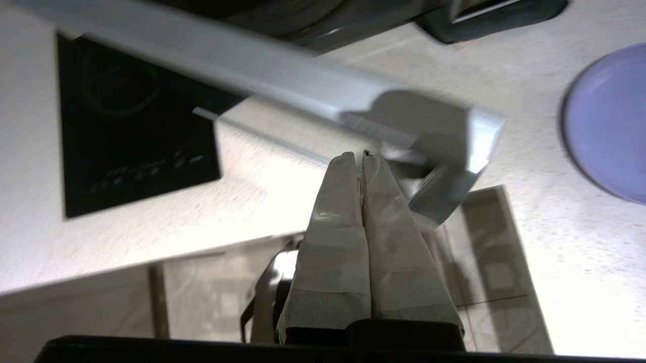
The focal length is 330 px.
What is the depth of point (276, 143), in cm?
49.0
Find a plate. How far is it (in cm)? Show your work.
Position in the image: (610, 120)
Opposite edges: (602, 57), (602, 188)
Size in pixels = 188 - 57 = 131 px
Actual size: about 15.6 cm
Depth = focal length * actual size / size in pixels = 330 * 15.6 / 131 = 39.3 cm
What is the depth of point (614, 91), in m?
0.387
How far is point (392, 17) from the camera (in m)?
0.433
